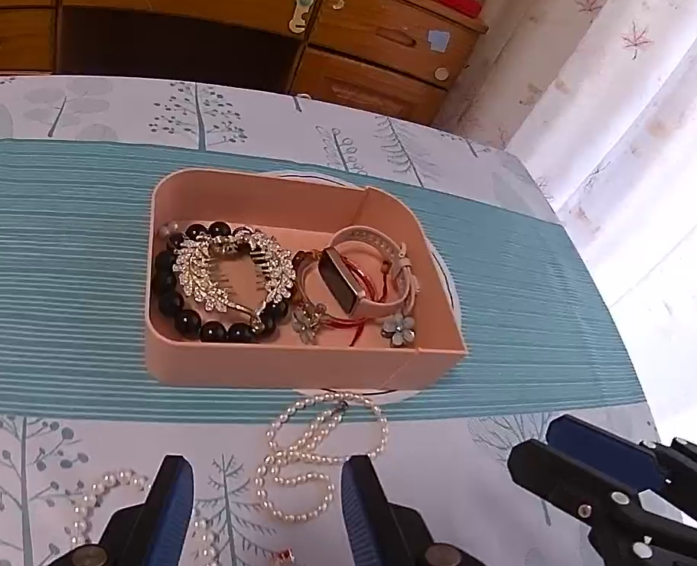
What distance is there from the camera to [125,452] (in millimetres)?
201

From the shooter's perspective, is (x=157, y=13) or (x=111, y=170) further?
(x=157, y=13)

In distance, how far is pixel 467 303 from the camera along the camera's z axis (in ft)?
1.220

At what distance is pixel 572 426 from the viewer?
7.35 inches

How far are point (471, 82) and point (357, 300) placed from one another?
0.837m

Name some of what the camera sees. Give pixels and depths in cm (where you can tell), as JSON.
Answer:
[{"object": "black bead bracelet", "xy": [205, 327]}, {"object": "pale pink watch", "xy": [362, 276]}, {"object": "sparkling silver hair comb", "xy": [228, 268], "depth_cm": 29.1}, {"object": "pink tray", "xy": [281, 368], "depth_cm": 23.7}, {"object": "looped pearl necklace", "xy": [320, 452]}]

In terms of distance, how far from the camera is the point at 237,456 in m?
0.224

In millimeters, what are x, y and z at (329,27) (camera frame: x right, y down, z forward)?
(-18, -510, 841)

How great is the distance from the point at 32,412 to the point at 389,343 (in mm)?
218

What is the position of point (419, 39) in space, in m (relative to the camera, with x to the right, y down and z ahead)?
(0.164, -0.507, 0.886)

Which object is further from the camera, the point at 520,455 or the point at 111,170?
the point at 111,170

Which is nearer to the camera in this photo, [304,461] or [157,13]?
[304,461]

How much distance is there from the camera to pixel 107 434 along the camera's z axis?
202 mm

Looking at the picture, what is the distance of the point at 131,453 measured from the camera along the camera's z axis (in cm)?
20.1

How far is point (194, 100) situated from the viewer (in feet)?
1.327

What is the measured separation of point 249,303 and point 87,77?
0.299 meters

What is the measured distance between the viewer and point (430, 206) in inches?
17.13

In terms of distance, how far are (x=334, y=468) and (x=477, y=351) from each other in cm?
15.4
